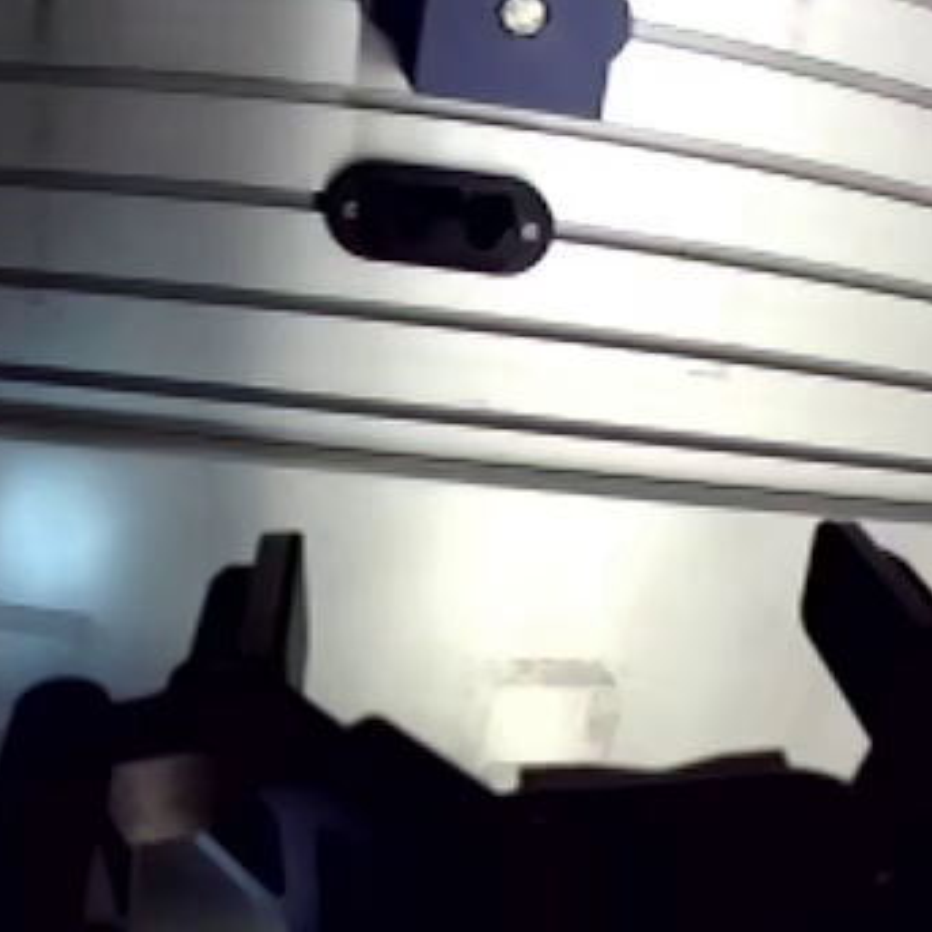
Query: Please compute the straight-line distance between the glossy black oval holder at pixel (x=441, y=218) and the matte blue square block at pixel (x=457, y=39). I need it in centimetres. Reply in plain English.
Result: The glossy black oval holder at pixel (x=441, y=218) and the matte blue square block at pixel (x=457, y=39) sit about 10.0 cm from each other.
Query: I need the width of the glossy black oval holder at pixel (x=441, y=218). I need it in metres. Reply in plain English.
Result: Side to side, the width of the glossy black oval holder at pixel (x=441, y=218) is about 0.046 m.
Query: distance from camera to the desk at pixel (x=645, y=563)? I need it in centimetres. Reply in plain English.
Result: In camera coordinates, the desk at pixel (x=645, y=563) has a depth of 54.9 cm.
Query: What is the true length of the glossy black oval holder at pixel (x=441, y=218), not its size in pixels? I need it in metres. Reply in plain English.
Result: From one end to the other, the glossy black oval holder at pixel (x=441, y=218) is roughly 0.110 m.
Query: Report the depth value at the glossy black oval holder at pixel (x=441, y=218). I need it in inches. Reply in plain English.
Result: Measured from the camera, the glossy black oval holder at pixel (x=441, y=218) is 18.0 in away.
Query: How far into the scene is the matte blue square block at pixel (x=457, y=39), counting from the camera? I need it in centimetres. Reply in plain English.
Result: From where the picture was taken, the matte blue square block at pixel (x=457, y=39) is about 37.2 cm away.
